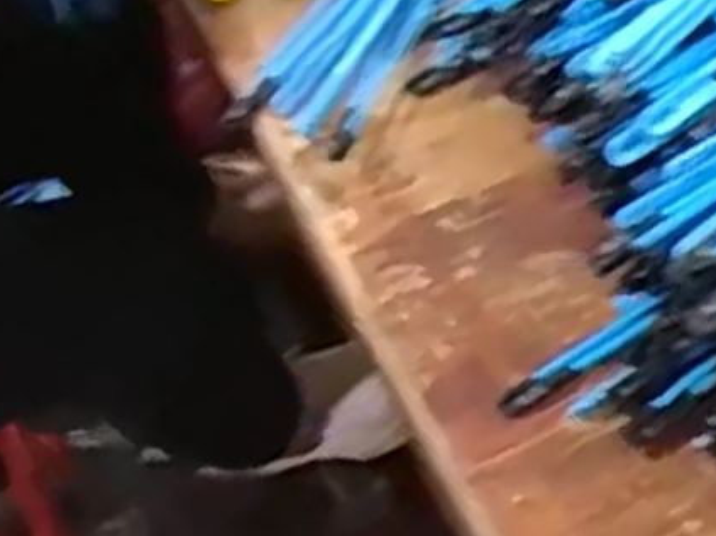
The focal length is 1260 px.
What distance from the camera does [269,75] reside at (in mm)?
636

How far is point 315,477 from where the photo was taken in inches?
49.75

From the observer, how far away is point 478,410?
0.50 m

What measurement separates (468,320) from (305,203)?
4.02 inches

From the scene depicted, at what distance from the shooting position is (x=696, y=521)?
462mm

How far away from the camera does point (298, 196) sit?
1.934ft

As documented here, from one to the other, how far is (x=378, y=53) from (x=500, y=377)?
7.59 inches

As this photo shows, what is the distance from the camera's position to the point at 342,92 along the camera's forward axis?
623 millimetres

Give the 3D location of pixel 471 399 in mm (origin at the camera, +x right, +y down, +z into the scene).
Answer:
(46, 53, 509)

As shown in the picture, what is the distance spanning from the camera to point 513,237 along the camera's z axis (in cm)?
55.7

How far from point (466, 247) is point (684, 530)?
0.516 feet

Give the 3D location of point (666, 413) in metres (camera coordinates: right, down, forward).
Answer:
(0.119, 0.056, 0.483)

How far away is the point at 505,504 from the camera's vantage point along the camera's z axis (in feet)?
1.57

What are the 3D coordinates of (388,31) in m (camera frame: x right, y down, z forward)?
(0.016, -0.122, 0.640)

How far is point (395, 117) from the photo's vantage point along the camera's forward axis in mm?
613
